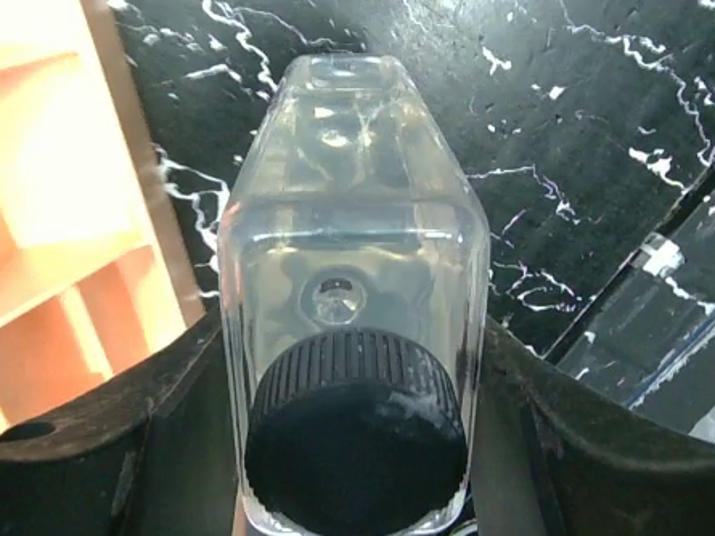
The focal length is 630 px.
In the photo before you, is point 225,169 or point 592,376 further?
point 592,376

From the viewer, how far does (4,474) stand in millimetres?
47

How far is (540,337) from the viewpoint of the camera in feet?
1.186

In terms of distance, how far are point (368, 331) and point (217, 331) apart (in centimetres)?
3.4

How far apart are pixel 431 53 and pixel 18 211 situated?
18.7 cm

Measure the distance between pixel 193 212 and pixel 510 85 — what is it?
0.159 metres

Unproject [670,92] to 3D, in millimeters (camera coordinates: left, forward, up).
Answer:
(-152, 297, 85)

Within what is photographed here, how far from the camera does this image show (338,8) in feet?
0.854

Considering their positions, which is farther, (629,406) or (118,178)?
(629,406)

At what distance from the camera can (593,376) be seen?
385 millimetres

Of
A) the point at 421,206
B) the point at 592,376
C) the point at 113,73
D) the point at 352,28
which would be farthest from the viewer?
the point at 592,376

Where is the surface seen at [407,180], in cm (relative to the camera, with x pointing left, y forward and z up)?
(-0.9, 11.8, 1.6)

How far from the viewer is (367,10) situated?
26.2 cm

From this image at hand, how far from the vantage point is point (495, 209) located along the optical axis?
31.7 cm

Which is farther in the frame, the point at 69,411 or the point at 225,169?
the point at 225,169

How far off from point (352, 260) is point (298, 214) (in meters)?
0.012

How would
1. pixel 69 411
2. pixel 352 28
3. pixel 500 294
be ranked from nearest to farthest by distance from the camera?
pixel 69 411 < pixel 352 28 < pixel 500 294

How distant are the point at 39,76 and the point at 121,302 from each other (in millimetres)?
102

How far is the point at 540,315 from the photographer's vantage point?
1.159 feet

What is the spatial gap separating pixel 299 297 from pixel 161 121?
0.197 m

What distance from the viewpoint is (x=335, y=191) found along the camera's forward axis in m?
0.112

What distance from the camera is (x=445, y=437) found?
98mm

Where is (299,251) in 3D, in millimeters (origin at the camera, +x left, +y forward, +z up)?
(10, 105, 3)
